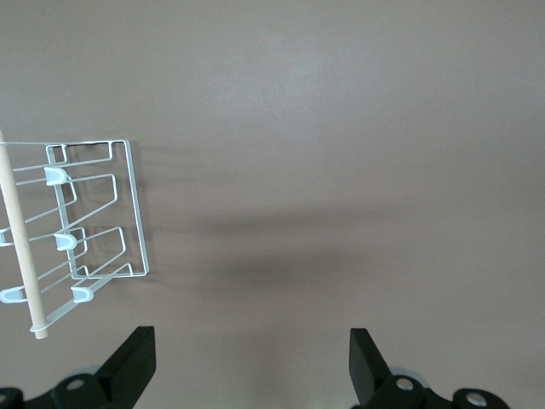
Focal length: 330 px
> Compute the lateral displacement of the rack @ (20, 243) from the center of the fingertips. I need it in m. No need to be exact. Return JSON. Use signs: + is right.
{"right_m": -0.29}
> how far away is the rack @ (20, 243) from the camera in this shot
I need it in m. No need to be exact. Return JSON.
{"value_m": 0.38}
